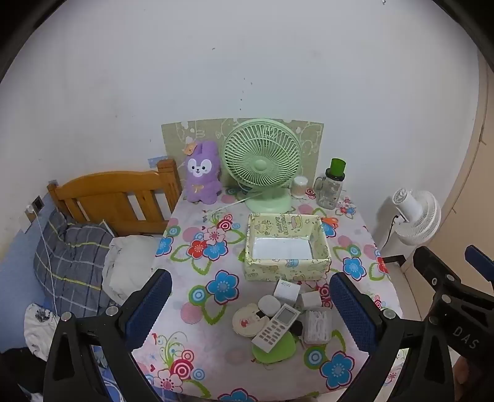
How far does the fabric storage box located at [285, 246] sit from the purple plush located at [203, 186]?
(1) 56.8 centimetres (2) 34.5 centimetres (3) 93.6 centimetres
2

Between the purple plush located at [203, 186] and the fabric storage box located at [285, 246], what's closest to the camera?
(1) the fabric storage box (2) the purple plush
1

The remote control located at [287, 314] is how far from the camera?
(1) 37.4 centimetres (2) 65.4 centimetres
1

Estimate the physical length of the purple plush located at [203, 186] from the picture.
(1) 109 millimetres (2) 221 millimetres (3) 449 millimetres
2

